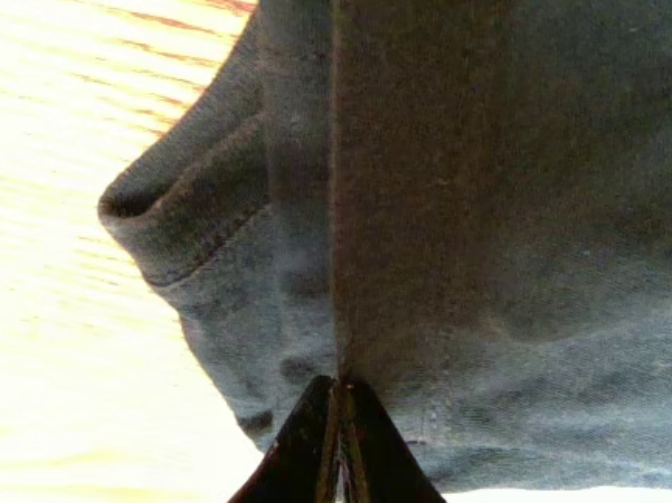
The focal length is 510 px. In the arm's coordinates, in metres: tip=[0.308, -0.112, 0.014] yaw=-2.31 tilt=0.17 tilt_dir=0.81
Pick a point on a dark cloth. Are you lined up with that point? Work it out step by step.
Dark cloth: at (481, 201)
Spot straight below the gripper: (352, 346)
Offset right in the image ~ 0.024 m
Offset up in the image ~ 0.035 m
Image right, in the arm's axes = (cos(yaw), sin(yaw)) = (cos(-2.31), sin(-2.31)) = (-0.674, -0.739)
Image up, in the arm's axes = (-sin(yaw), cos(yaw)) = (0.739, -0.674)
Move = offset right * image right + offset up * image up = 0.024 * (-0.674, -0.739) + 0.035 * (0.739, -0.674) = (0.010, -0.041) m
Goal = tip + move = (0.308, -0.112) + (0.010, -0.041) = (0.318, -0.153) m
Length of the move = sqrt(0.010**2 + (-0.041)**2) = 0.042 m
Lined up (within 0.02 m)? 0.042 >= 0.02, so no
